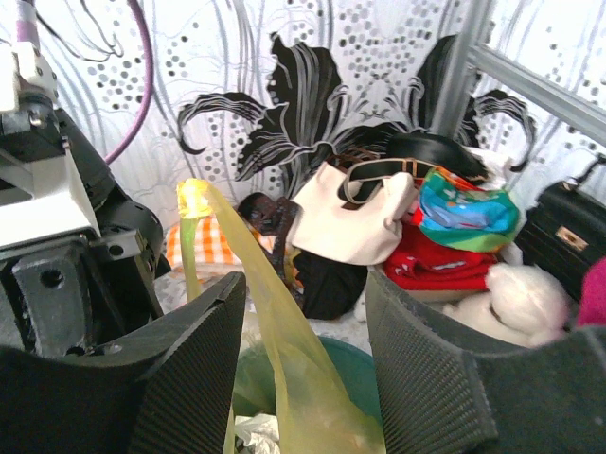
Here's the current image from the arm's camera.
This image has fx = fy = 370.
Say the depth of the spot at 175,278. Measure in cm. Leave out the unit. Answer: 83.8
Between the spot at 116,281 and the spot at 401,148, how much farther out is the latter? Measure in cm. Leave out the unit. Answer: 58.6
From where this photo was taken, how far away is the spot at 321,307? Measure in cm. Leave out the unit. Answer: 76.7
